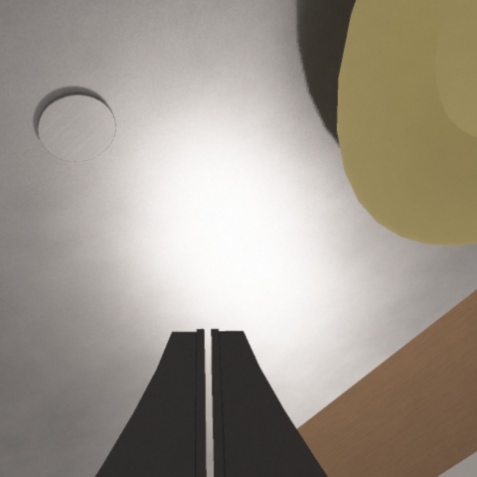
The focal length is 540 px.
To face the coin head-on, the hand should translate 4.1 centimetres left and 0.5 centimetres up.
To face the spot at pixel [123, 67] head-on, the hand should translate 2.5 centimetres left and 2.3 centimetres up.
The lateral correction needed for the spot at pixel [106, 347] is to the left.
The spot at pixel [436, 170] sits 18.2 centimetres from the gripper's fingertips.
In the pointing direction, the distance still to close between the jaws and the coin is 9.9 centimetres.
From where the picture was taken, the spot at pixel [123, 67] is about 16.9 centimetres away.
